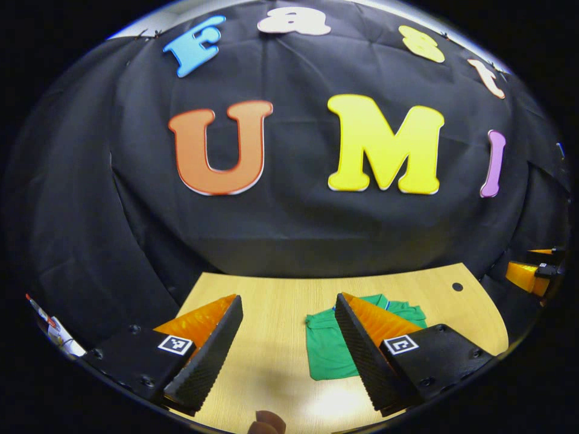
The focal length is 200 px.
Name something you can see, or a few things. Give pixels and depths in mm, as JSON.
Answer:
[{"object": "pale wooden table", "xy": [277, 313], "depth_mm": 470}]

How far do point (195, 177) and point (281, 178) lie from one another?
22.0 cm

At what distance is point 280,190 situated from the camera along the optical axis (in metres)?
0.455

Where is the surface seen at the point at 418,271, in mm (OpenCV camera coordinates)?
(465, 222, 560)

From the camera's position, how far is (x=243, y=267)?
0.577 m

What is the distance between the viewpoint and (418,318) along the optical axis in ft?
1.263

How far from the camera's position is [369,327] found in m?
0.090

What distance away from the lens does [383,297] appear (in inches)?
18.58

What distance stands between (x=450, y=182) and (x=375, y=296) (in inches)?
17.23

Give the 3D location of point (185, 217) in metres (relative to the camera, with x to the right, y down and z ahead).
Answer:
(-0.299, 0.001, 0.497)

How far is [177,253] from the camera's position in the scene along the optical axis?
1.834ft

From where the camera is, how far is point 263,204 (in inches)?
18.59

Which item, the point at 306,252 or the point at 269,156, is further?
the point at 306,252

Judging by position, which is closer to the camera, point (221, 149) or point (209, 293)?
point (221, 149)

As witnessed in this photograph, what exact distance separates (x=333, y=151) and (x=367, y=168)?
95 millimetres

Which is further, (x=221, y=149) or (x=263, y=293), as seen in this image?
(x=263, y=293)

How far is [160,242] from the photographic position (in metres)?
0.539

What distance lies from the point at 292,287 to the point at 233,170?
0.417m
